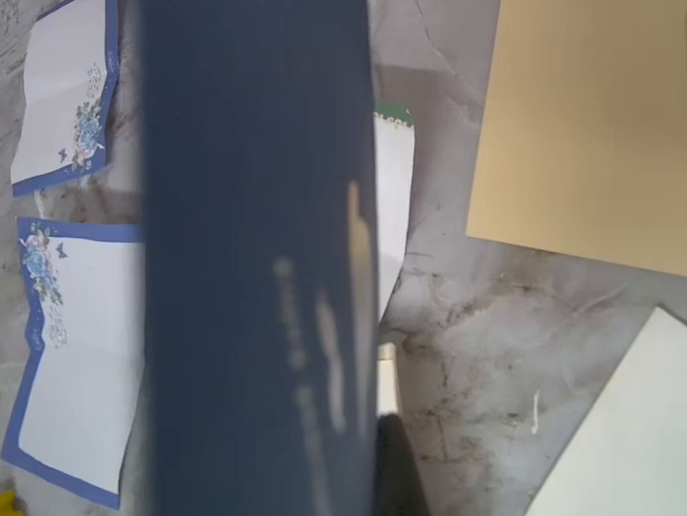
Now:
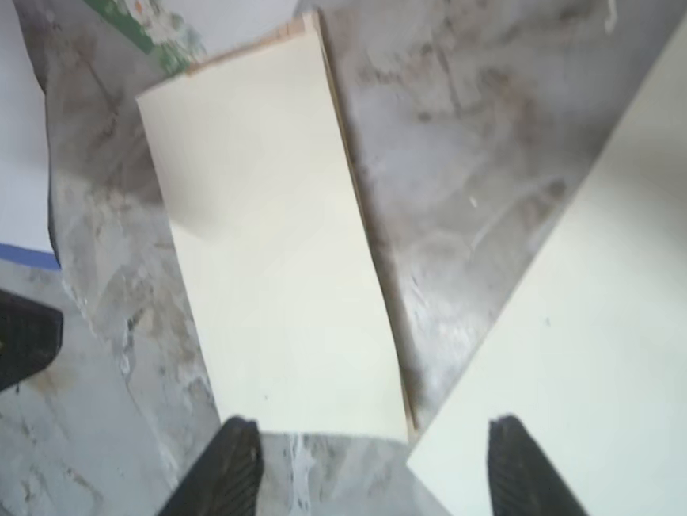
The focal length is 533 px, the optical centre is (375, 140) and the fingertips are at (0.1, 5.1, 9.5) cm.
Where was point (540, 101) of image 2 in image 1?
[495, 466]
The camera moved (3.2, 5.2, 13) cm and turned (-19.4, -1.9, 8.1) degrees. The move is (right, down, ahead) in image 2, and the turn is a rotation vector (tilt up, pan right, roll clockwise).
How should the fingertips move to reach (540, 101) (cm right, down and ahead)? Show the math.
Same point in image 1: (495, 466)
Lens distortion: small, but non-square pixels can throw off triangulation
Depth: about 14.6 cm
Right of the camera = (x - centre x) * depth / focal length = (540 - 375) * 14.6 / 533 = 4.5 cm
Down from the camera = (y - centre y) * depth / focal length = (101 - 140) * 14.6 / 533 = -1.1 cm
From the fingertips = (right, down, depth) - fingertips = (4.5, -1.1, 14.6) - (0.1, 5.1, 9.5) = (4.4, -6.2, 5.1) cm
If I closed now, would that point be between the fingertips? no
